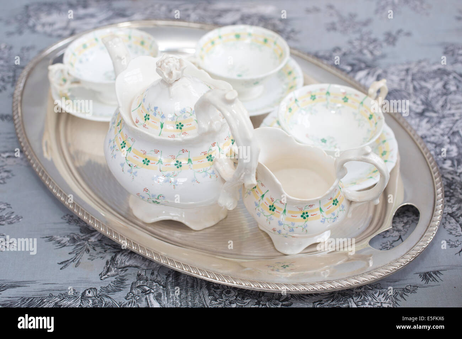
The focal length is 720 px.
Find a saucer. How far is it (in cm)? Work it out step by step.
Pixel: (358, 168)
Endpoints: (260, 126), (394, 166)
Span in the image = sqrt((394 - 260)^2 + (166 - 126)^2) = 140 px
True span ≈ 14.8 cm
Distance from the camera = focal length * true span / span in the image = 720 * 14.8 / 140 = 76.1 cm
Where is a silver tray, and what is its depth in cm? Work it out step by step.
Pixel: (210, 249)
Endpoints: (19, 136), (423, 246)
Span in the image = sqrt((423 - 19)^2 + (246 - 136)^2) = 419 px
True span ≈ 43.0 cm
Distance from the camera = focal length * true span / span in the image = 720 * 43.0 / 419 = 73.9 cm
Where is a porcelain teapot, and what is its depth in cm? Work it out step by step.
Pixel: (177, 139)
Endpoints: (118, 37), (217, 221)
Span in the image = sqrt((217 - 118)^2 + (221 - 37)^2) = 209 px
True span ≈ 19.3 cm
Distance from the camera = focal length * true span / span in the image = 720 * 19.3 / 209 = 66.5 cm
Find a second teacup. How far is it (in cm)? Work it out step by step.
Pixel: (332, 116)
Endpoints: (278, 116), (382, 116)
Span in the image = 382 - 278 = 104 px
True span ≈ 11.6 cm
Distance from the camera = focal length * true span / span in the image = 720 * 11.6 / 104 = 80.3 cm
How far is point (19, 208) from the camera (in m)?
0.76
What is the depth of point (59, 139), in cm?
81.6
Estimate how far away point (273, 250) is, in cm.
70.5
